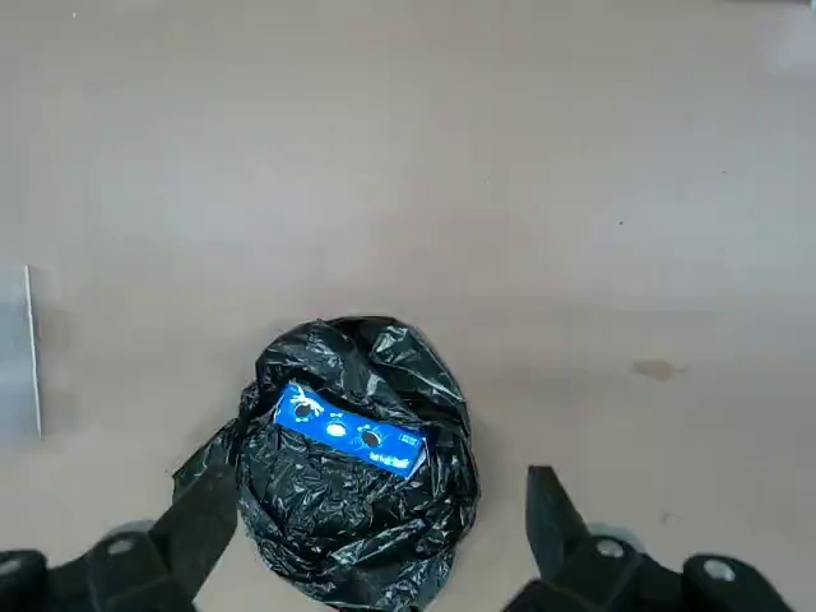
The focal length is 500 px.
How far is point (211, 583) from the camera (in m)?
0.675
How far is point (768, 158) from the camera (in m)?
0.599
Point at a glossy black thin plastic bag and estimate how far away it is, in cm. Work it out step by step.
Location: (364, 538)
Endpoints: (277, 573), (435, 355)
Span in the image = sqrt((435 - 277)^2 + (573 - 355)^2) = 269 px
True span ≈ 35.2 cm
Distance = focal length * true span / span in the image = 500 * 35.2 / 269 = 65.4 cm
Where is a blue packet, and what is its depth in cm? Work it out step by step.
Location: (389, 446)
Endpoints: (278, 401), (423, 460)
Span in the image = sqrt((423 - 278)^2 + (460 - 401)^2) = 157 px
True span ≈ 18.6 cm
Distance = focal length * true span / span in the image = 500 * 18.6 / 157 = 59.2 cm
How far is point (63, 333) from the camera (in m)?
0.637
